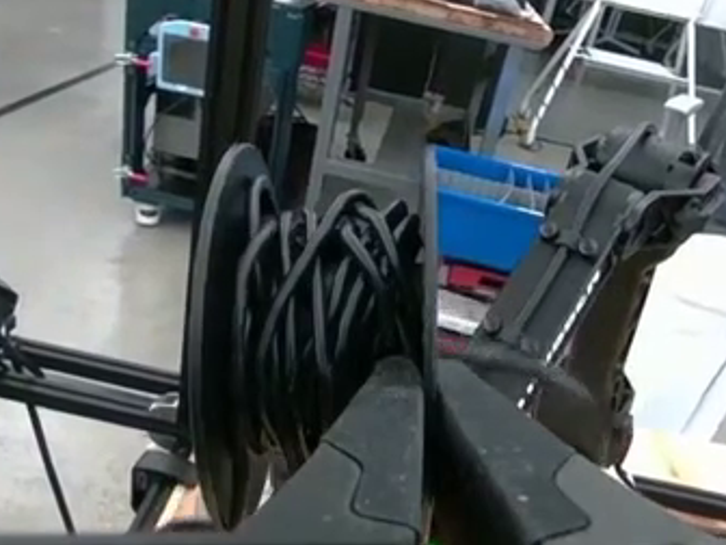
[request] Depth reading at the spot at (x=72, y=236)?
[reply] 2.48 m
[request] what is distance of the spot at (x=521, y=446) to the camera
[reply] 0.08 m
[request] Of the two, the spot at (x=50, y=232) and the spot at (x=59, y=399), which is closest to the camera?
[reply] the spot at (x=59, y=399)
